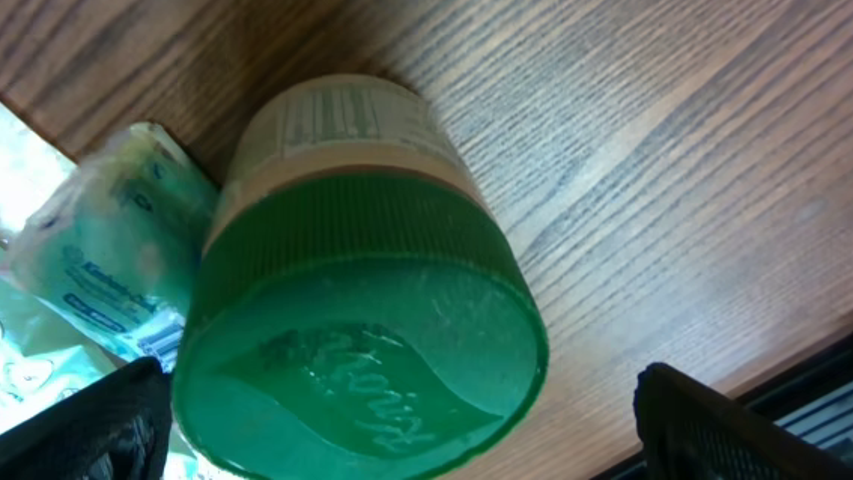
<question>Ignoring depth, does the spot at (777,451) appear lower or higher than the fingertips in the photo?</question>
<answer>lower</answer>
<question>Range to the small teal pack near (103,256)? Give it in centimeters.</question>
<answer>9.9 cm</answer>
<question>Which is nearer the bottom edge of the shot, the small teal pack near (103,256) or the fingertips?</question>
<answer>the fingertips</answer>
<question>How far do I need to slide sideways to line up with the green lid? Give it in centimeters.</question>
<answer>left: 0.8 cm</answer>
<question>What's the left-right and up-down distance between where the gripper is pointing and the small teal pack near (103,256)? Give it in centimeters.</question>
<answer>left: 6.4 cm, up: 2.0 cm</answer>
